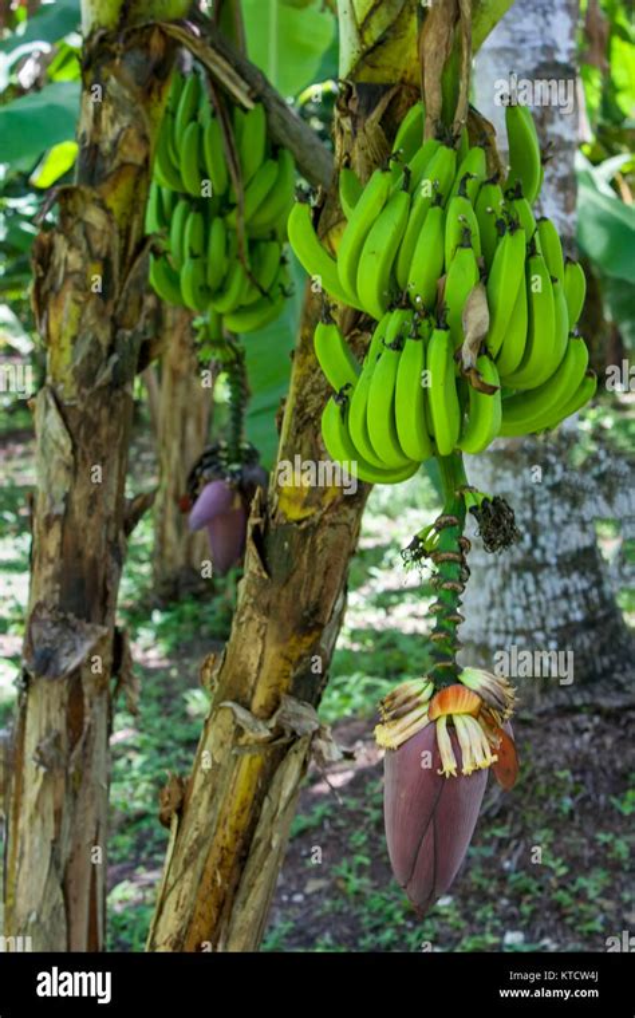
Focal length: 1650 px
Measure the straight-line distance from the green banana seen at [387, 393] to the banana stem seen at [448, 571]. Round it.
0.2 m
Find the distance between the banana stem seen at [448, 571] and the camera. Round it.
1.8 m
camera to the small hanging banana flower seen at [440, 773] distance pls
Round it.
1.8 m
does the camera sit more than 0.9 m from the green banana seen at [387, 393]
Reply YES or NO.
YES
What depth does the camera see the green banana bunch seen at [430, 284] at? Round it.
1.9 m
